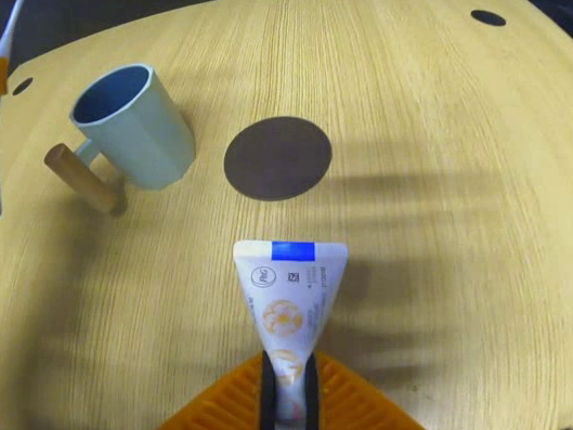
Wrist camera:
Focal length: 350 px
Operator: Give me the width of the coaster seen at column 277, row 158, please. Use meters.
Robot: 0.09m
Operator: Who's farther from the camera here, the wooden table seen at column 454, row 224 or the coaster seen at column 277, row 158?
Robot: the coaster
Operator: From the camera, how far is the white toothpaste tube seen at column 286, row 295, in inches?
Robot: 5in
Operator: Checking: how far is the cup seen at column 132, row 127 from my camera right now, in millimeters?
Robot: 218mm
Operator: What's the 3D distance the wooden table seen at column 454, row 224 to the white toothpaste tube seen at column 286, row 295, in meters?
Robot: 0.15m
